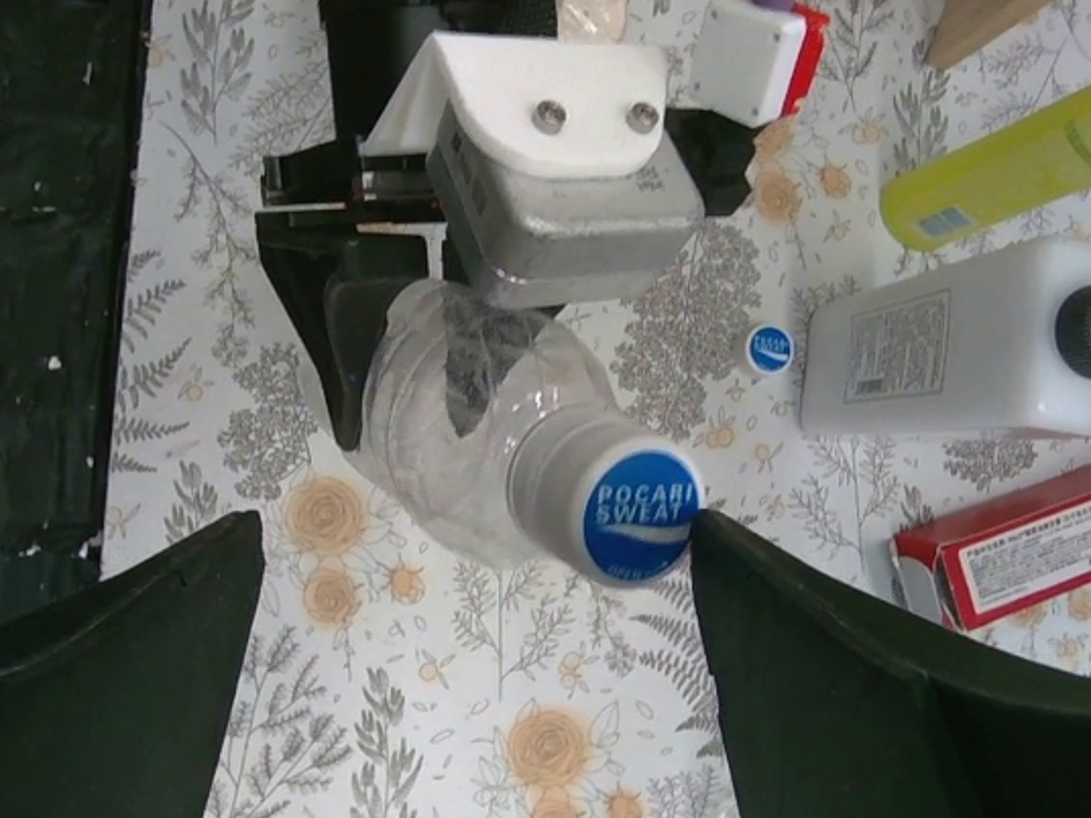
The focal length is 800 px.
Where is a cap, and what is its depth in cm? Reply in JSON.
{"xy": [605, 491], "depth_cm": 13.9}
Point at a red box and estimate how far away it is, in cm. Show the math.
Position in the image: (1020, 550)
Opposite edges: (1005, 495), (1042, 600)
Apparent size = √((1042 − 1005)² + (600 − 495)²) = 111 px
Physical size ≈ 6.2 cm
Distance = focal length × physical size ÷ apparent size = 800 × 6.2 ÷ 111 = 44.7 cm
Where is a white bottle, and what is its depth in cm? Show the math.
Position in the image: (1006, 338)
Opposite edges: (965, 432), (967, 261)
Apparent size = √((967 − 965)² + (432 − 261)²) = 171 px
Physical size ≈ 7.2 cm
Distance = focal length × physical size ÷ apparent size = 800 × 7.2 ÷ 171 = 33.7 cm
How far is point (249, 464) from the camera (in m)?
0.408
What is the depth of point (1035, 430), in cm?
30.4
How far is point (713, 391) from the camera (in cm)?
44.7
